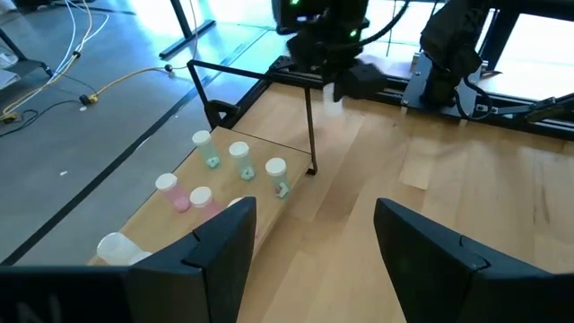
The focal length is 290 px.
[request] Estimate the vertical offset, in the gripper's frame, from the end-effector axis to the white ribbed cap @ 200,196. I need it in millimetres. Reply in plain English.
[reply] The TCP, moving up or down in the end effector's frame to center on the white ribbed cap @ 200,196, needs to go 105 millimetres down.
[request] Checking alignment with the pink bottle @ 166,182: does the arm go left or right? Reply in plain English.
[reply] To line up with the pink bottle @ 166,182, the gripper must shift left.
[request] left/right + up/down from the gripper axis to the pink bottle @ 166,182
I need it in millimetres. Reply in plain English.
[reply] The in-plane displacement from the gripper axis to the pink bottle @ 166,182 amounts to 173 millimetres left and 97 millimetres down.
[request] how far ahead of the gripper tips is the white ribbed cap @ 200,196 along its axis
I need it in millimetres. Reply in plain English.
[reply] The forward distance from the fingertips along the gripper's pointing direction to the white ribbed cap @ 200,196 is 225 millimetres.
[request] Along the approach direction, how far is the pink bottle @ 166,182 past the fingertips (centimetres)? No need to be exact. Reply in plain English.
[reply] The pink bottle @ 166,182 lies ahead of the gripper tips, along the gripper axis, by 25 centimetres.
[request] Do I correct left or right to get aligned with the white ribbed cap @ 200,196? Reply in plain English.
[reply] To grasp the white ribbed cap @ 200,196, the jaws have to slide left.
